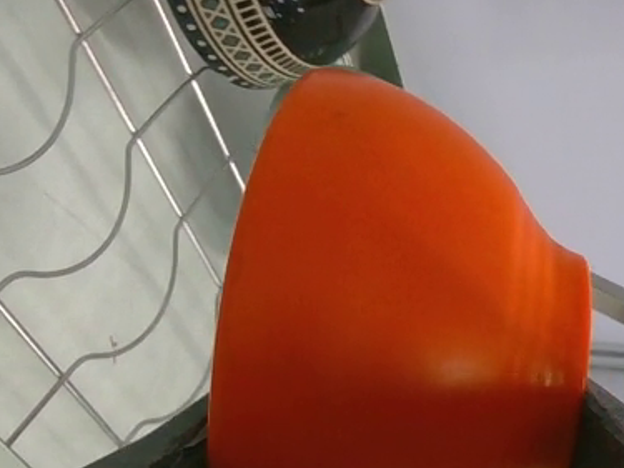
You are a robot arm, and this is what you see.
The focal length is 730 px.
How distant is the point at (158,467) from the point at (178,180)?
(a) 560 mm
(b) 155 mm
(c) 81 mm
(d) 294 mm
(d)
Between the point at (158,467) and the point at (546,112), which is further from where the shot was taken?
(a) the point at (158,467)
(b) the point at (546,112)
(b)
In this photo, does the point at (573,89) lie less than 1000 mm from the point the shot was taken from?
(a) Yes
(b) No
(a)
